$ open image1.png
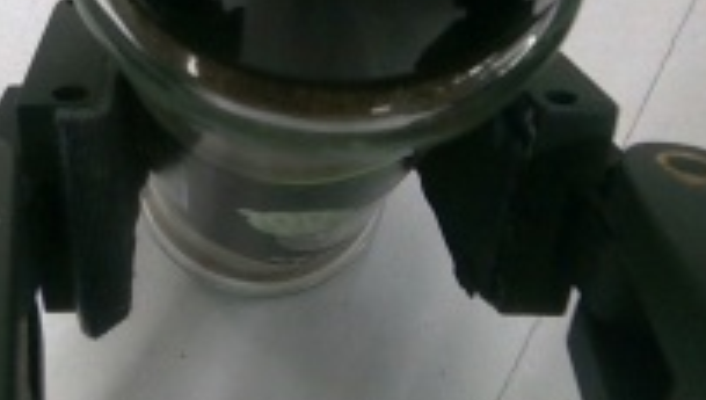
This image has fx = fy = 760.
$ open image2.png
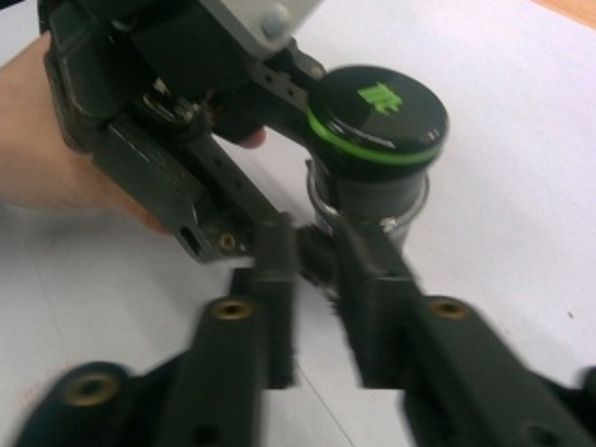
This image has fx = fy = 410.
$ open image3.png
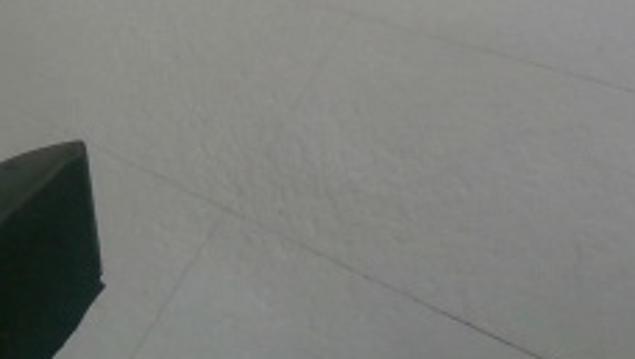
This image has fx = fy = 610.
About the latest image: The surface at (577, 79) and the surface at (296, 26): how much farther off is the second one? 3.9 cm.
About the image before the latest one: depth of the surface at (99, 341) 19.8 cm.
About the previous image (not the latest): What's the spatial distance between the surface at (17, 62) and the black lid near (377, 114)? 13.6 cm.
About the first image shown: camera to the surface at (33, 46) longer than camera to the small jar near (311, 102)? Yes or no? Yes.
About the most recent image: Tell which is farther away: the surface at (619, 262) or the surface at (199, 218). The surface at (199, 218).
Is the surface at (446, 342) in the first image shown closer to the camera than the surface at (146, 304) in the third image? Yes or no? Yes.
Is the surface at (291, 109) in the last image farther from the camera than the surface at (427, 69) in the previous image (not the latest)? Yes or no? No.
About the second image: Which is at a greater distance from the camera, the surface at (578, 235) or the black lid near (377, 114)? The surface at (578, 235).
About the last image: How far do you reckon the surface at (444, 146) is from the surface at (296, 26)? 8.2 cm.
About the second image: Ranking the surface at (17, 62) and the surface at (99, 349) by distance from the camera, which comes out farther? The surface at (99, 349).
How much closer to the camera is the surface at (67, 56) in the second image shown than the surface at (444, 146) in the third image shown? 9.9 cm.
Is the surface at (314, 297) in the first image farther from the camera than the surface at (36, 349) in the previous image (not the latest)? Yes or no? No.
